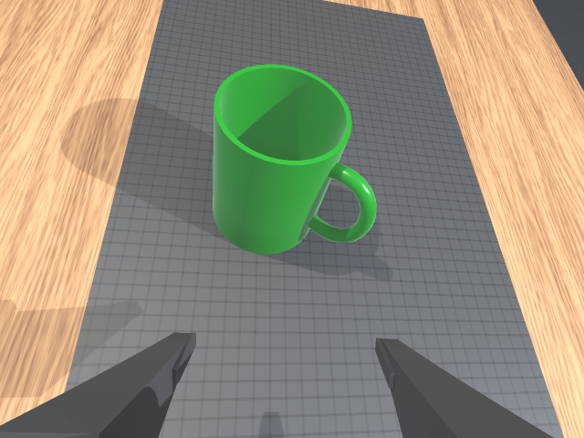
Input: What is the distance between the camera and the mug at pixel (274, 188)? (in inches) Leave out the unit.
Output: 8.5
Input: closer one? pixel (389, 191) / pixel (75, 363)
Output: pixel (75, 363)
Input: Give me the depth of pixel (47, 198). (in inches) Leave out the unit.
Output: 11.0
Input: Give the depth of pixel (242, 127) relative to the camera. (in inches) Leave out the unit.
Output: 10.5
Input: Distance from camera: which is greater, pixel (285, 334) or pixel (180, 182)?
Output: pixel (180, 182)
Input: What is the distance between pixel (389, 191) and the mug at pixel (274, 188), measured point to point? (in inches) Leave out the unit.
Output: 6.0
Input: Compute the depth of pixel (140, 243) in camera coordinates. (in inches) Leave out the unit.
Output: 10.7
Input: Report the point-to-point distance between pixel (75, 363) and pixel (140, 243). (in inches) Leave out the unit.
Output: 3.2
